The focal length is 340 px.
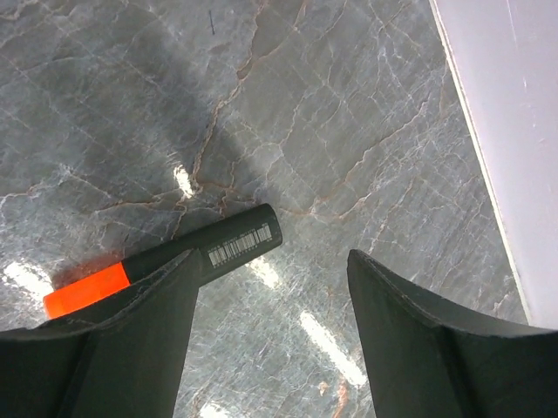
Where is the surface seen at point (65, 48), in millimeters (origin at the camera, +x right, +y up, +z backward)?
(-80, 61, -127)

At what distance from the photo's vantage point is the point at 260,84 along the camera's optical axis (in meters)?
0.162

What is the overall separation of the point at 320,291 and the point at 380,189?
72mm

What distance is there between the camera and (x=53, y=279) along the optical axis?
14.5 cm

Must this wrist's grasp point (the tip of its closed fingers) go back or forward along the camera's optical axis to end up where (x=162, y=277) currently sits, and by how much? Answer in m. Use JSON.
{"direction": "back", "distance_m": 0.040}

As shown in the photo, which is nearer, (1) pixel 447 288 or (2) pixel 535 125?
(2) pixel 535 125

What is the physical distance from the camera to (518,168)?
247 mm

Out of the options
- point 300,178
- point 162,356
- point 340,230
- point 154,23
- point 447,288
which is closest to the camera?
point 162,356

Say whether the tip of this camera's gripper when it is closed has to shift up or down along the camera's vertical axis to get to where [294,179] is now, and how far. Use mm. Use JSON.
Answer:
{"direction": "up", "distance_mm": 37}

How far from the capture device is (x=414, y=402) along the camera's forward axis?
79 millimetres

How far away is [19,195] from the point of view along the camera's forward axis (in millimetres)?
132

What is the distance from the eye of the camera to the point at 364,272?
120 millimetres

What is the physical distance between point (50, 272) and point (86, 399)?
0.102 metres

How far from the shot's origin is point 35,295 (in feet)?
0.470

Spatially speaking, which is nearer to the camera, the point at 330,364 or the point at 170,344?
the point at 170,344

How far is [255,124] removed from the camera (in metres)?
0.165

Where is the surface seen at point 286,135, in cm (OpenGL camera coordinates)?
(0.5, 3.8, -17.4)

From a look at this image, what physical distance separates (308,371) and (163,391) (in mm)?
140

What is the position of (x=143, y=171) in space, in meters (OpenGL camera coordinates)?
(-0.059, 0.017, -0.149)

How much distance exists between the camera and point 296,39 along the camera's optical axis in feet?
0.538

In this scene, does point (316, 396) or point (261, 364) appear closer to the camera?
point (261, 364)

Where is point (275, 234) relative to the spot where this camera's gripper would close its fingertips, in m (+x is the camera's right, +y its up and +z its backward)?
(0.001, 0.008, -0.022)

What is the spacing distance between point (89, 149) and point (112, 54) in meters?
0.039

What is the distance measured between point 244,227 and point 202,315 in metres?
0.055

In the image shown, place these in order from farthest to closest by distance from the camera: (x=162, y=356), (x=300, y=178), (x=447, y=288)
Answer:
(x=447, y=288) > (x=300, y=178) > (x=162, y=356)

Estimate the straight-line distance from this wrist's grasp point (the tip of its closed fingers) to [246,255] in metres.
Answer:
0.022

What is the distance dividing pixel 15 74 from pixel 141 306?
0.103m
